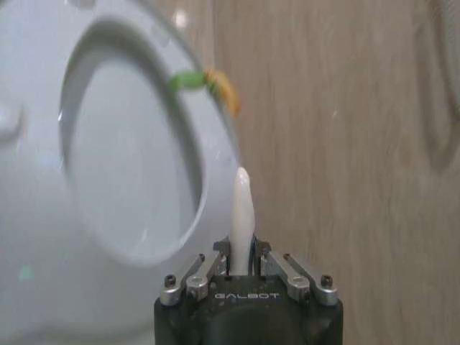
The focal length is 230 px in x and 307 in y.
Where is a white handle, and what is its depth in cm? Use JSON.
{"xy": [242, 205], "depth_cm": 19.2}
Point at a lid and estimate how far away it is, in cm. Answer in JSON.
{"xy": [43, 187], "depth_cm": 22.8}
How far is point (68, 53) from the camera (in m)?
0.309
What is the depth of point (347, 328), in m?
0.557
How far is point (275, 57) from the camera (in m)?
0.750
